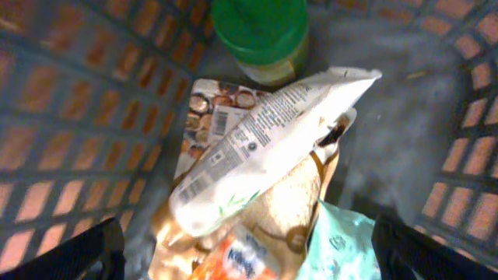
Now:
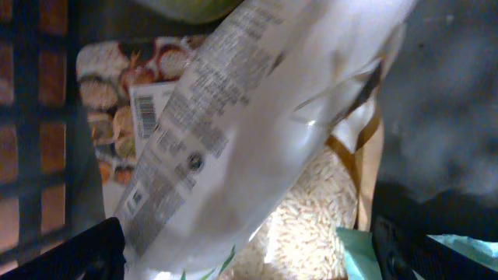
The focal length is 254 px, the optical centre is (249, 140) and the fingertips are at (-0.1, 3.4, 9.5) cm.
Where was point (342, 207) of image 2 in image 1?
[312, 189]
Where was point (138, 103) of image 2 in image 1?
[218, 114]
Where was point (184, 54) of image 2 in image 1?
[253, 97]
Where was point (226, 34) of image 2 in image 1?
[280, 97]
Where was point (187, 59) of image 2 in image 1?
[254, 100]
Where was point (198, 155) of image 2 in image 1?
[253, 144]
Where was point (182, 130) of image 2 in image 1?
[249, 131]
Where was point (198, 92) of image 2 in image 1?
[261, 117]
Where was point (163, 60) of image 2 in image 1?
[240, 97]
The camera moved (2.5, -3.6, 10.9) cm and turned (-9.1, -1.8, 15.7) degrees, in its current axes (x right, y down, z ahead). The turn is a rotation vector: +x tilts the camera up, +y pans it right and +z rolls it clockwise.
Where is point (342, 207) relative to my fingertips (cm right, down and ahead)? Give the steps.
Match in image 1: (312, 189)
Lens distortion: small
Without the rotation = (312, 189) rotated by (9.1, 1.8, -15.7) degrees = (325, 129)
Parallax in y = 129 - 207 = -78 px
Pixels from centre = 129 - 140 = -11 px
Depth = (focal length * move down - pixels from centre * move ahead) / parallax = (254 * (-3.6) - (-11) * 10.9) / (-78) = (-914.4 - (-119.9)) / (-78) = -794.5 / (-78) = 10.2 cm
Right of the camera = (x - centre x) * depth / focal length = (342 - 249) * 10.2 / 254 = 3.7 cm
Down from the camera = (y - centre y) * depth / focal length = (207 - 140) * 10.2 / 254 = 2.7 cm
From the fingertips = (right, down, depth) - fingertips = (3.7, 2.7, 10.2) - (-0.1, 3.4, 9.5) = (3.8, -0.7, 0.7) cm
Between the fingers? maybe
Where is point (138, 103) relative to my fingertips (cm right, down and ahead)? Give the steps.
Match in image 1: (218, 114)
Lens distortion: small
Without the rotation = (218, 114) rotated by (9.1, 1.8, -15.7) degrees = (214, 82)
Parallax in x = 214 - 138 = 76 px
Pixels from centre = 214 - 249 = -35 px
Depth = (focal length * move right - pixels from centre * move ahead) / parallax = (254 * 2.5 - (-35) * 10.9) / 76 = (635 - (-381.5)) / 76 = 1016.5 / 76 = 13.4 cm
Right of the camera = (x - centre x) * depth / focal length = (138 - 249) * 13.4 / 254 = -5.9 cm
Down from the camera = (y - centre y) * depth / focal length = (103 - 140) * 13.4 / 254 = -2.0 cm
From the fingertips = (right, down, depth) - fingertips = (-5.9, -2.0, 13.4) - (-0.1, 3.4, 9.5) = (-5.8, -5.4, 3.9) cm
Between the fingers? no
